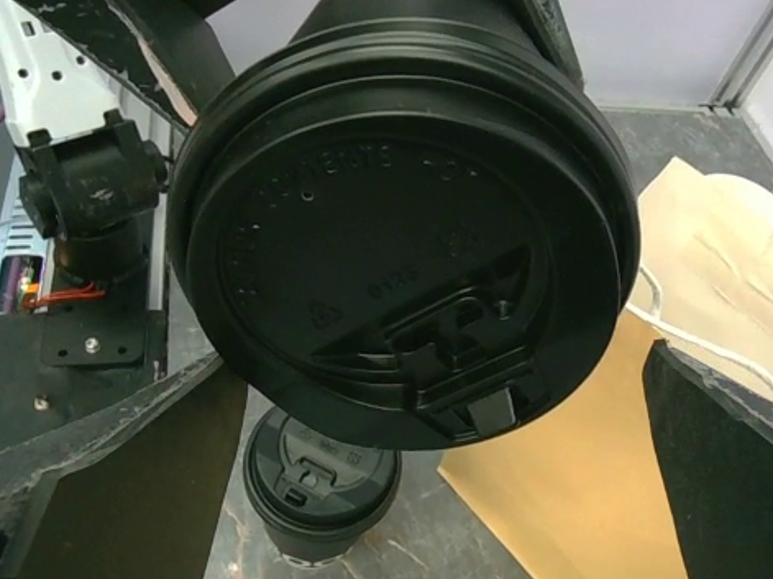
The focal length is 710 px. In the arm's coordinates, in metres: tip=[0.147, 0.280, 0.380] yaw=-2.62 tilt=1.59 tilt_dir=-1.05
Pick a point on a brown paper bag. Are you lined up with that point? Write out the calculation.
Brown paper bag: pixel (558, 484)
Spot straight below the gripper: (443, 362)
Error right in the image: about 0.127 m
Error up in the image: about 0.097 m (measured in the arm's xy plane; from this camera angle, the point appears below the landing spot)
Image right, in the arm's axes = (cos(yaw), sin(yaw)) = (cos(-2.62), sin(-2.62)) = (-0.867, -0.498)
Image up, in the arm's axes = (-sin(yaw), cos(yaw)) = (0.498, -0.867)
Move = error right * image right + error up * image up = 0.127 * (-0.867, -0.498) + 0.097 * (0.498, -0.867) = (-0.062, -0.147) m
Goal = tip + move = (0.147, 0.280) + (-0.062, -0.147) = (0.085, 0.133) m
Length of the move = sqrt((-0.062)^2 + (-0.147)^2) = 0.160 m
Lined up (within 0.02 m)? 0.160 >= 0.02, so no
